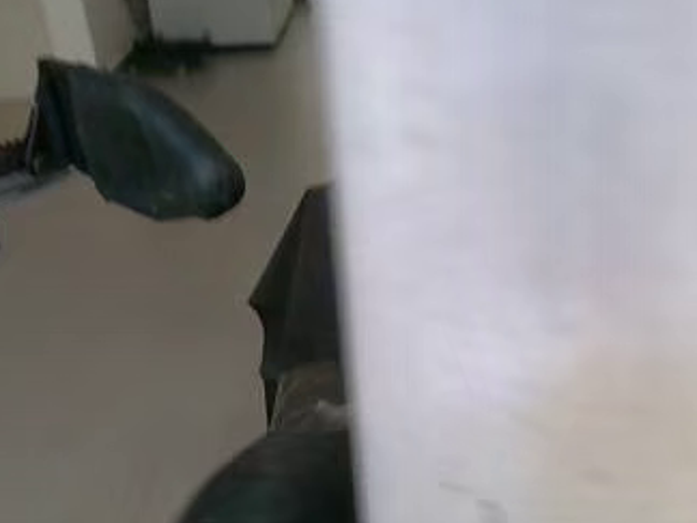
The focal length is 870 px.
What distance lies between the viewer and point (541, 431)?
55mm

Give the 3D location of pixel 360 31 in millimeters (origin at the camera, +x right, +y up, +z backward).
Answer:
(1, 15, -59)

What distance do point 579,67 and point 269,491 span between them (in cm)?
4.2

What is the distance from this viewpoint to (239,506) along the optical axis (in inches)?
2.79

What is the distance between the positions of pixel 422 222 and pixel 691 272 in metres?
0.017

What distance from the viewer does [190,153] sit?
19.3cm

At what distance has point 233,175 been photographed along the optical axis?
195mm

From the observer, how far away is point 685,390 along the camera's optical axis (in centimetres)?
5.3

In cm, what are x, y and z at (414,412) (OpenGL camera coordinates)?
(0.5, -1.1, -6.0)

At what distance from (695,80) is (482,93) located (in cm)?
1.3

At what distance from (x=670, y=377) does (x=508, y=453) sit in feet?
0.038

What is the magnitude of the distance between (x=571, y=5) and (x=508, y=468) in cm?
2.9

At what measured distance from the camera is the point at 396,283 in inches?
2.35

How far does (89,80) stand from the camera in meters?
0.205

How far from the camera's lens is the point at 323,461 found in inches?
2.93

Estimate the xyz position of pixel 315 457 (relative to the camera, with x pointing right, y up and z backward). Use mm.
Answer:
(-3, -17, -75)

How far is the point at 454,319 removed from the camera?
0.057 metres
